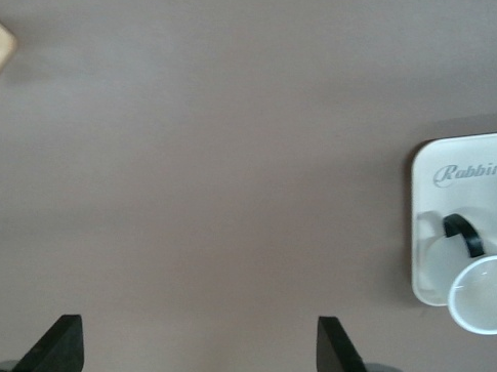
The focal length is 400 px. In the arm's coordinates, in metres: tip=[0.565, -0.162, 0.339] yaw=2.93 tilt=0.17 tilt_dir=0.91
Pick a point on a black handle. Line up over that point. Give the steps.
Black handle: at (454, 223)
Going straight down, the gripper lands at: (236, 171)
Gap right in the picture ≈ 0.247 m
Gap up in the picture ≈ -0.051 m
Picture right, in the arm's axes = (cos(yaw), sin(yaw)) = (cos(2.93), sin(2.93)) = (-0.978, 0.210)
Picture up, in the arm's axes = (-sin(yaw), cos(yaw)) = (-0.210, -0.978)
Move = gap right * picture right + gap up * picture up = 0.247 * (-0.978, 0.210) + (-0.051) * (-0.210, -0.978) = (-0.231, 0.102) m
Goal = tip + move = (0.565, -0.162) + (-0.231, 0.102) = (0.334, -0.060) m
Distance to move = sqrt((-0.231)^2 + 0.102^2) = 0.253 m
Lined up before the move (within 0.02 m)? 0.253 >= 0.02, so no
